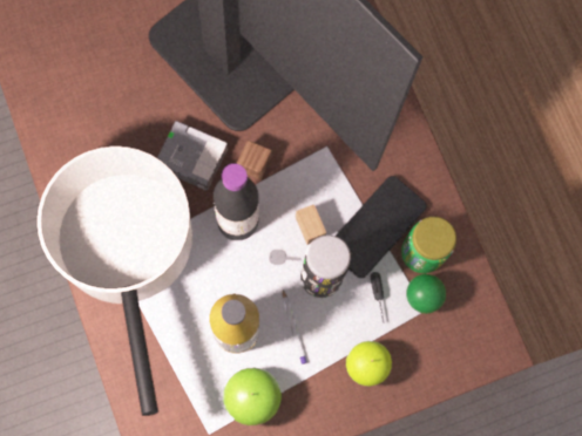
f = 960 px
Input: How distant is the ball located at (426, 293) from the block located at (310, 224)? Answer in feet. Tell me briefly.
Output: Looks like 0.6 ft.
Input: Estimate the distance between the camera and the spot at pixel (166, 156). Answer in feet. Tell me briefly.
Output: Maybe 4.6 ft.
Input: Using depth, how far is the spot at pixel (38, 329) from the spot at pixel (216, 305)? Answer in feet. Tell me briefly.
Output: roughly 3.5 ft
Input: Between the block located at (310, 224) and the spot at pixel (38, 329), which is nearer the lens? Tell me briefly.
Output: the block located at (310, 224)
Input: Looking at this photo, what's the depth of the monitor located at (291, 35)? Answer in feet. Tell me briefly.
Output: Close to 3.9 ft.
Input: What's the straight distance from the spot at pixel (103, 227) over to the spot at pixel (227, 261)? Answer in feet. Answer in a sentence.
Output: I get 0.6 ft.
